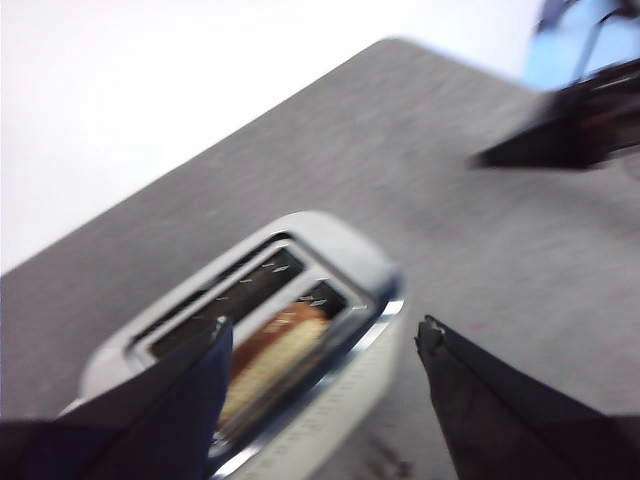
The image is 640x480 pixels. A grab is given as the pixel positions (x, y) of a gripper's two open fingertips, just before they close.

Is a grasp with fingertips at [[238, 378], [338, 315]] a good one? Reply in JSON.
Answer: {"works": true}

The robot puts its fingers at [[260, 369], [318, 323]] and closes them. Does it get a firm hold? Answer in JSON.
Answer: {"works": false, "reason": "too_narrow"}

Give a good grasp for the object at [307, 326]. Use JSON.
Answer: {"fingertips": [[242, 357], [336, 316]]}

